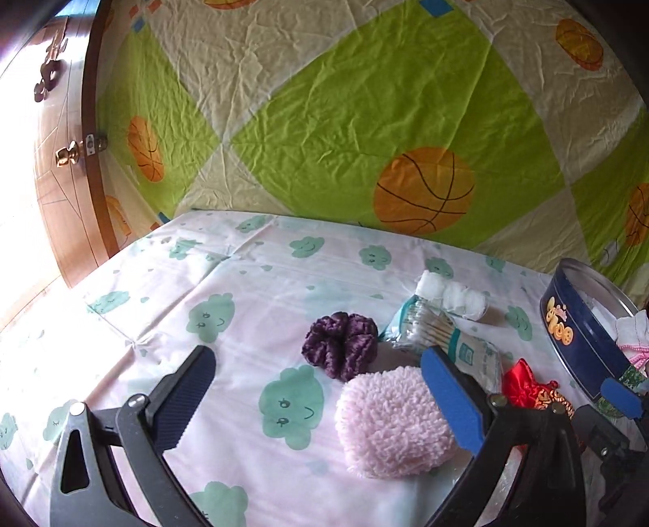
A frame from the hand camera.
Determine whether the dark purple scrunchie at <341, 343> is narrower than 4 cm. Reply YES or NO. NO
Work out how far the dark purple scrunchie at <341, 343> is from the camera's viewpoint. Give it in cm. ~17.4 cm
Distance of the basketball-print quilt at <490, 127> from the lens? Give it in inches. ~8.8 in
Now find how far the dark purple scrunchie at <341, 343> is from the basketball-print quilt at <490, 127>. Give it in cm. ~32.9 cm
